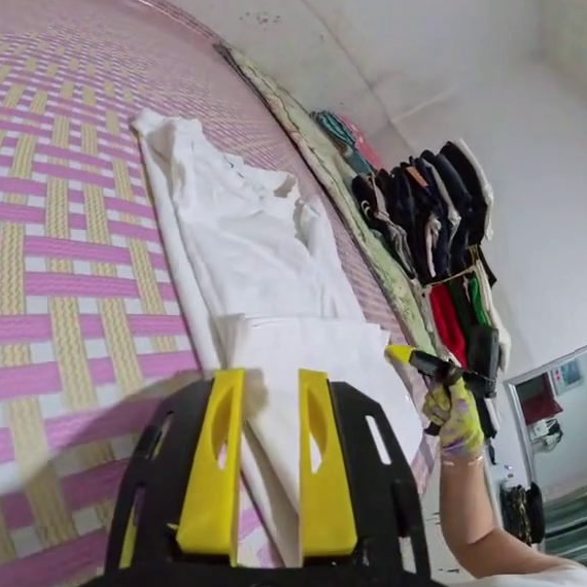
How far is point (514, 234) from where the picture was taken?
1962 millimetres

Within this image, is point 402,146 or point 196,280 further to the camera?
point 402,146

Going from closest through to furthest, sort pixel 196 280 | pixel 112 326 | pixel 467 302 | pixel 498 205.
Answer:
pixel 112 326, pixel 196 280, pixel 467 302, pixel 498 205

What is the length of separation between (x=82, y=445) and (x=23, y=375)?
0.049 m

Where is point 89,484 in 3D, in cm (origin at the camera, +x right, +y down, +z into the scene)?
(-10.4, 8.8, 10.0)

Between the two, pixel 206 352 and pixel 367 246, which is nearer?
pixel 206 352

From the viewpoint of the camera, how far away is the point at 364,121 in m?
2.446

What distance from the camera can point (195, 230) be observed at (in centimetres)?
27.0

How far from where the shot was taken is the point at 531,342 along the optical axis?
1778mm

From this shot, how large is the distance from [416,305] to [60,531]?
0.996 meters

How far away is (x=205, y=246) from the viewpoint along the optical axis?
0.881 ft

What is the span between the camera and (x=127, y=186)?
242mm

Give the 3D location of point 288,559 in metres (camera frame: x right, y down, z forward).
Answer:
(-0.002, 0.185, 0.146)

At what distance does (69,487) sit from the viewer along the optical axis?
3.60 inches

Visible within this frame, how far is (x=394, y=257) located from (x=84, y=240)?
111.3cm

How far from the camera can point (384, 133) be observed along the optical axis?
2.614 meters

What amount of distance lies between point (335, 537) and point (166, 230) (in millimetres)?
255

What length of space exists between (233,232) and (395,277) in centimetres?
70.9

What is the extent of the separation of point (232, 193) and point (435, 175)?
37.65 inches

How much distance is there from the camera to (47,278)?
144 mm

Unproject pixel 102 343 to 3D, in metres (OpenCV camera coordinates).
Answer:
(-0.116, 0.024, 0.153)

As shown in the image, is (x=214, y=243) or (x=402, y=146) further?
(x=402, y=146)

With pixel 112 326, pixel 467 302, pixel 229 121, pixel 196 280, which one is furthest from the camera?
pixel 467 302
